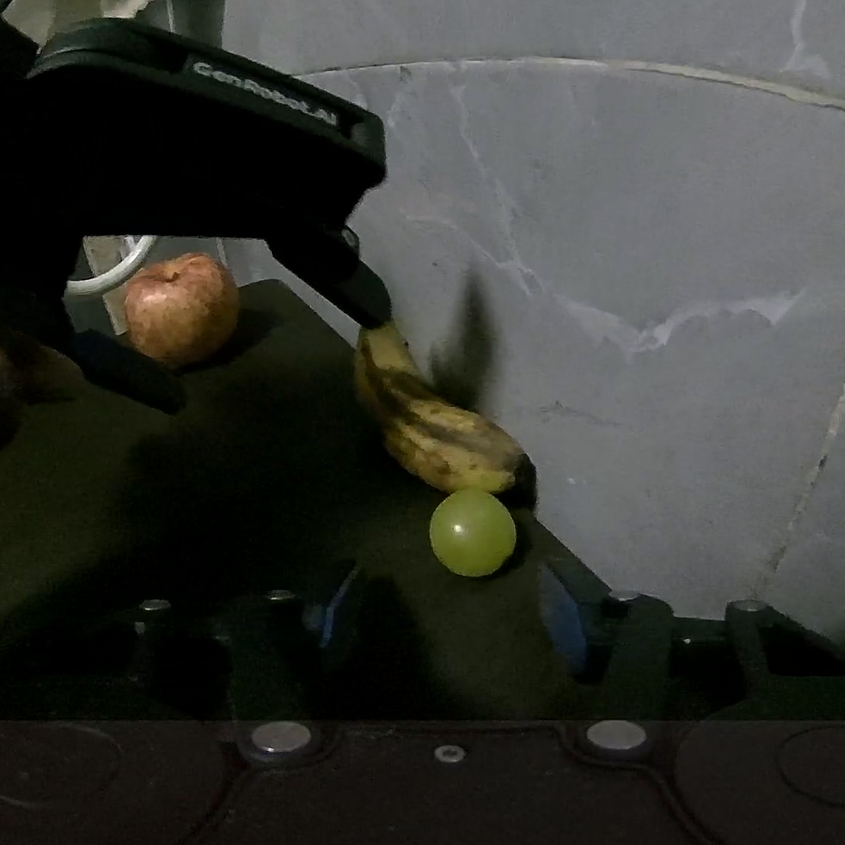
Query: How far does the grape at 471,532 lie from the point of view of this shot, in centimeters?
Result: 16.9
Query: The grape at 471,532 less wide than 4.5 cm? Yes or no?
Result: Yes
